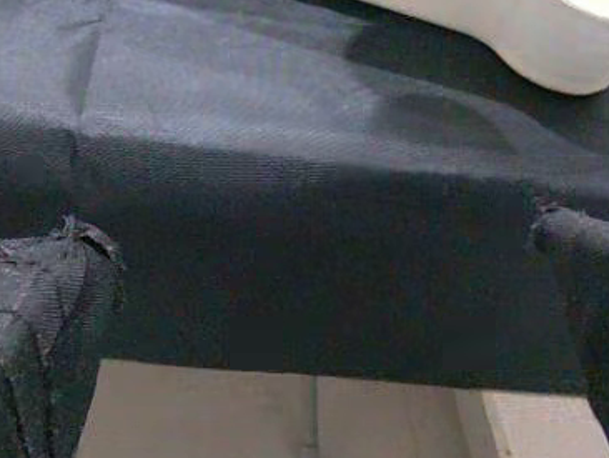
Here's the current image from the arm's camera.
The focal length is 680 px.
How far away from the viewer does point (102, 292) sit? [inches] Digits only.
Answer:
3.5
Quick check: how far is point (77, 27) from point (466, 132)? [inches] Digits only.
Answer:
4.8
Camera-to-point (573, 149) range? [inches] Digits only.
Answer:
8.3
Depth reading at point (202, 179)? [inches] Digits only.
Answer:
7.3
